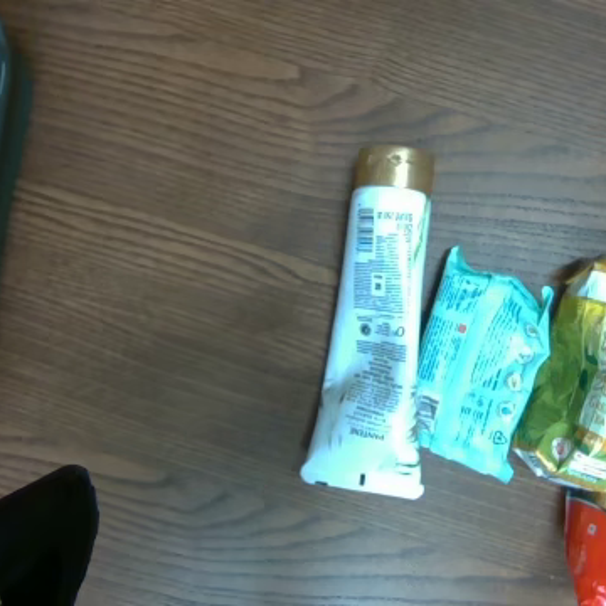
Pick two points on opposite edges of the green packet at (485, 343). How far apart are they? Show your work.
True size ≈ 12.0 cm
Edges: (451, 459), (506, 277)
Size in the image = √((506 − 451)² + (459 − 277)²) = 190 px
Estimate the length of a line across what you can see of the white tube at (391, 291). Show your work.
True size ≈ 21.1 cm
Edges: (360, 491), (414, 150)
Size in the image = √((414 − 360)² + (491 − 150)²) = 345 px
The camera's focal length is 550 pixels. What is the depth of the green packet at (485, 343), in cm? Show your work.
Distance = focal length × true size / size in the image = 550 × 12.0 / 190 = 34.7 cm
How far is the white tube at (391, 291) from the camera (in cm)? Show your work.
Distance = focal length × true size / size in the image = 550 × 21.1 / 345 = 33.6 cm
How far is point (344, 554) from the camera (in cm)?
36.7
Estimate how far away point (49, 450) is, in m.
0.36
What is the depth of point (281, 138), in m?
0.36
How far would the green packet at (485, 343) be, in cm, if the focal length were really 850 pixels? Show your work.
Distance = focal length × true size / size in the image = 850 × 12.0 / 190 = 53.7 cm
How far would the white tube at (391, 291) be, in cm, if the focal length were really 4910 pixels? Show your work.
Distance = focal length × true size / size in the image = 4910 × 21.1 / 345 = 300.3 cm
